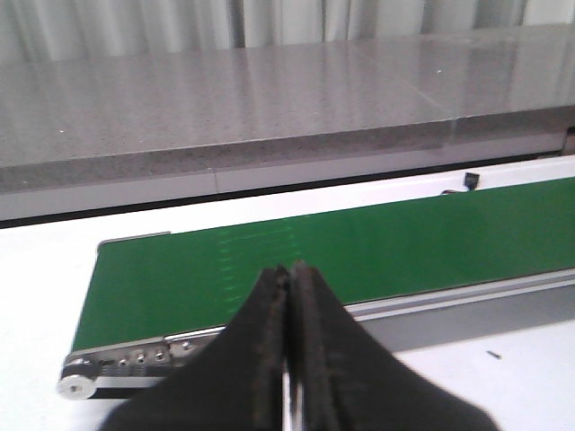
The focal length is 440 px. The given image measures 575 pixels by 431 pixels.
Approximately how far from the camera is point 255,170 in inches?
26.48

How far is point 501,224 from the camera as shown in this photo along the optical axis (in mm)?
472

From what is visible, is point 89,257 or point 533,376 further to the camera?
point 89,257

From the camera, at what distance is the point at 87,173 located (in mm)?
620

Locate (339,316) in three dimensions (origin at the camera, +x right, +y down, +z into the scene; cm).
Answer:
(1.0, 2.5, 9.1)

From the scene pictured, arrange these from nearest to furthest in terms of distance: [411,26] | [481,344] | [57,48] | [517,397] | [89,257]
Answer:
[517,397] < [481,344] < [89,257] < [57,48] < [411,26]

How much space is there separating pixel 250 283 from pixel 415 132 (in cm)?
38.9

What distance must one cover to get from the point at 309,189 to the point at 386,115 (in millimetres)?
170

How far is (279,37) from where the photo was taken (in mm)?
1185

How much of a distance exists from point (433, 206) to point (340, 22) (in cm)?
83.9

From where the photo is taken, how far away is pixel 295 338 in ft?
0.348

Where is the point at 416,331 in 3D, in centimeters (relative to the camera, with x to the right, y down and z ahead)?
(12.9, 13.7, 44.7)

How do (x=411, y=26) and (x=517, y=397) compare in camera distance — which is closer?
(x=517, y=397)

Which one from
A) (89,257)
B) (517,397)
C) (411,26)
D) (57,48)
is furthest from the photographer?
(411,26)

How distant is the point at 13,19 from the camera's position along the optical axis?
1.049 metres

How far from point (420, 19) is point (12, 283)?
3.913 feet

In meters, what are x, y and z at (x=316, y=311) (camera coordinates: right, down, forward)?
(0.006, 0.024, 0.093)

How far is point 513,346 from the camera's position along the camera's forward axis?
42.3cm

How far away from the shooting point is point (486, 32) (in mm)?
1231

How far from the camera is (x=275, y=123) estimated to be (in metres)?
0.689

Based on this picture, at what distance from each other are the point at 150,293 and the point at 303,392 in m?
0.363

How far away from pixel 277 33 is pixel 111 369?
101.4cm
